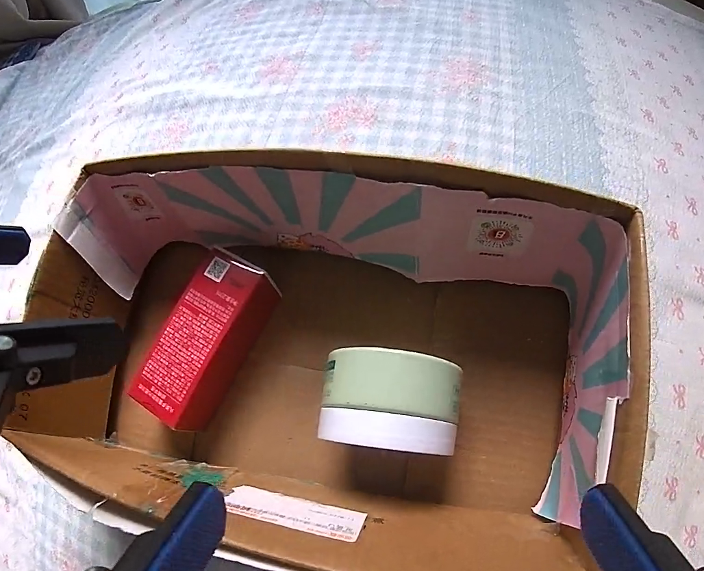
[request] I need to know: is the red carton at x=198, y=346 over 40 cm from the camera? Write 1 for yes and 0 for no.
[reply] 0
[request] I need to know: is the blue checked bedspread at x=400, y=72 over 20 cm from the camera? Write 1 for yes and 0 for no.
[reply] 1
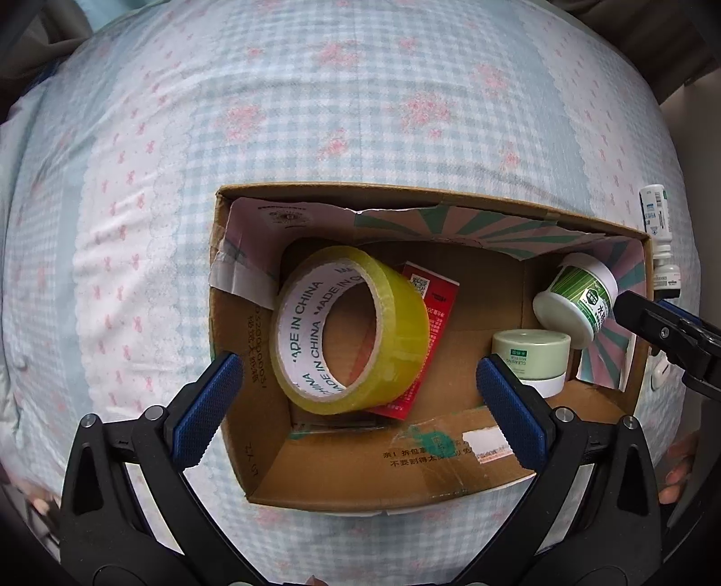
[request] I need to know: is the open brown cardboard box at x=342, y=469 over 30 cm from the camera? Write 1 for yes and 0 for no.
[reply] 0
[request] I need to know: is the yellow tape roll at x=352, y=328 over 9 cm from the camera? Write 1 for yes and 0 for no.
[reply] 1
